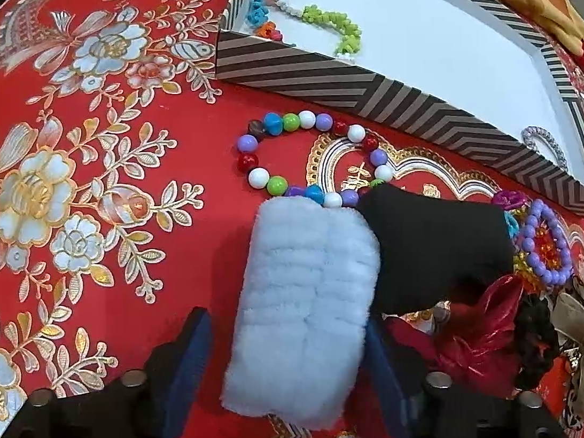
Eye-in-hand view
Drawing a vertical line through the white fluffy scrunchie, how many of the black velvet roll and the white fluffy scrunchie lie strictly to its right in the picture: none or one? one
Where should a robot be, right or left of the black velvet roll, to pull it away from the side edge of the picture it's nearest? left
